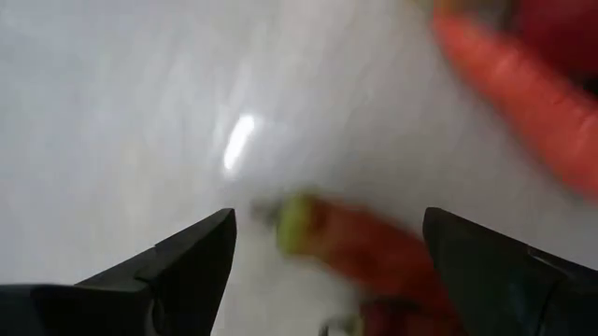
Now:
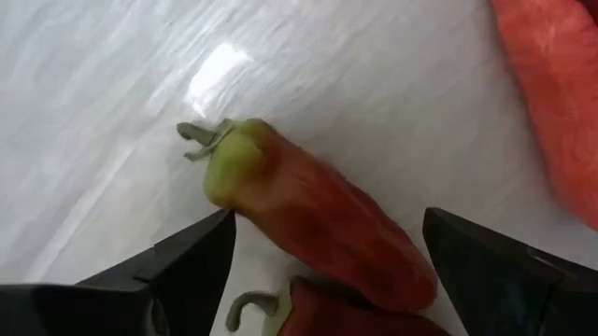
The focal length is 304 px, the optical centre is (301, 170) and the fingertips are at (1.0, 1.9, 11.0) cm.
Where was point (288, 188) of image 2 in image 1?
[338, 231]
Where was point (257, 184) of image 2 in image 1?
[315, 235]
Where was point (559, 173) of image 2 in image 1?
[552, 163]
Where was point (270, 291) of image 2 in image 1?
[342, 314]
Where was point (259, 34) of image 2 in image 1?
[271, 101]
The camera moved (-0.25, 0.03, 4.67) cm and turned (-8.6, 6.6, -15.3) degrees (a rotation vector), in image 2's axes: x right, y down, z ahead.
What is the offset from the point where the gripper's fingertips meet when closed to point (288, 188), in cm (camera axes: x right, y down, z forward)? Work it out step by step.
In image 1: (338, 231)
Lens distortion: small
Without the rotation = (338, 231) rotated by (8.6, -6.6, 15.3) degrees = (292, 188)
Shift in x = 292 - 288 = 4 px, too small to triangulate
Depth: about 11.0 cm
Right of the camera = (x - centre x) * depth / focal length = (288 - 301) * 11.0 / 304 = -0.5 cm
Down from the camera = (y - centre y) * depth / focal length = (188 - 170) * 11.0 / 304 = 0.7 cm
Offset = (right, down, depth) - fingertips = (-0.5, 0.7, 11.0) - (1.0, 1.9, 11.0) = (-1.5, -1.2, 0.0) cm
Would closing now pinch that exact spot? maybe
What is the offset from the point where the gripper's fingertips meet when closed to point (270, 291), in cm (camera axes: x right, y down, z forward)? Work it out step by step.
In image 1: (342, 314)
Lens distortion: small
Without the rotation = (342, 314) rotated by (8.6, -6.6, 15.3) degrees = (275, 262)
Shift in y = 262 - 291 = -29 px
Pixels from centre = 262 - 170 = 92 px
Depth = (focal length * move down - pixels from centre * move ahead) / shift = (304 * 0.03 - 92 * 4.67) / (-29) = (9.12 - 429.64) / (-29) = -420.52 / (-29) = 14.5 cm
Right of the camera = (x - centre x) * depth / focal length = (270 - 301) * 14.5 / 304 = -1.5 cm
Down from the camera = (y - centre y) * depth / focal length = (291 - 170) * 14.5 / 304 = 5.8 cm
Offset = (right, down, depth) - fingertips = (-1.5, 5.8, 14.5) - (1.0, 1.9, 11.0) = (-2.5, 3.9, 3.5) cm
Would closing now pinch that exact spot? no
